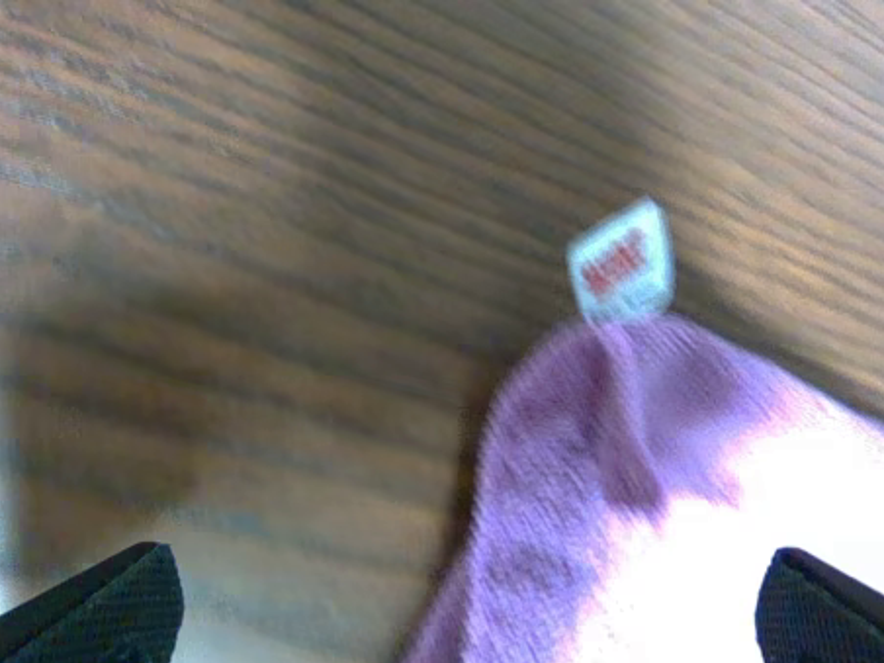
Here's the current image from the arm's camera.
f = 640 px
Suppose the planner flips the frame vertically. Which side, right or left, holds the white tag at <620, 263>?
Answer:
right
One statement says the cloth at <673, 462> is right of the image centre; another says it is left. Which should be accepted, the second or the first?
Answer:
the first
